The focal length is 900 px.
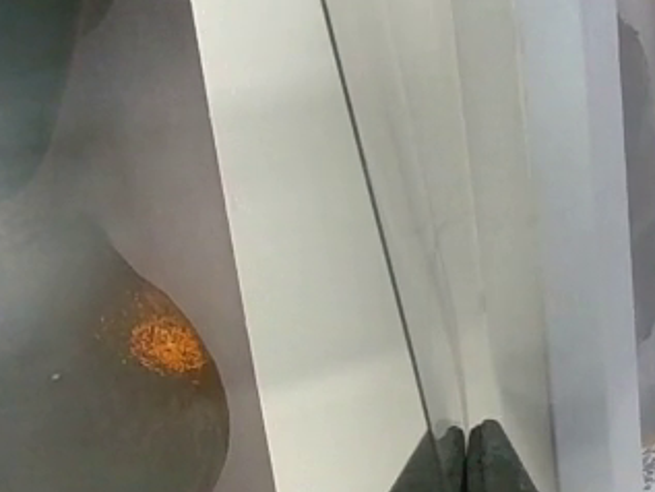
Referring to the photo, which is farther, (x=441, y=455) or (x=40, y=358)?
(x=40, y=358)

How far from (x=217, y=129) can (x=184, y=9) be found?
0.020m

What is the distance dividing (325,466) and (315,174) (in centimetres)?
5.8

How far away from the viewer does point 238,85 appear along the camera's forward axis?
6.27 inches

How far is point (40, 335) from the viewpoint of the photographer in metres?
0.162

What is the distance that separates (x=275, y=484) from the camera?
0.575 feet

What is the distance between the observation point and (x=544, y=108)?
0.150 metres

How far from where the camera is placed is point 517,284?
161 mm

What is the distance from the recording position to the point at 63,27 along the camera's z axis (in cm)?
15.3

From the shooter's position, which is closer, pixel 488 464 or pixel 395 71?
pixel 488 464

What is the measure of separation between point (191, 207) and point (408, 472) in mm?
69

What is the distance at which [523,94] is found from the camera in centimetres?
14.9

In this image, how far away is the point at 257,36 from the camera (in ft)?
0.519

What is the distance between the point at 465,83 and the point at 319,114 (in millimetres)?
27

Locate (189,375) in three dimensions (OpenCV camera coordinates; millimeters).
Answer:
(-25, 24, 168)

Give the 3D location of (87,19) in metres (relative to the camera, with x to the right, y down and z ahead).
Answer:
(-0.037, -0.035, 0.153)

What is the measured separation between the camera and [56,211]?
0.159m

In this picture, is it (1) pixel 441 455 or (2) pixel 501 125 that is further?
(2) pixel 501 125

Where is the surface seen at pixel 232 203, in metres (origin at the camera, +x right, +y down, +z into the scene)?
(-0.016, -0.007, 0.163)

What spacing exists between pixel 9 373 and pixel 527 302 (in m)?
0.091
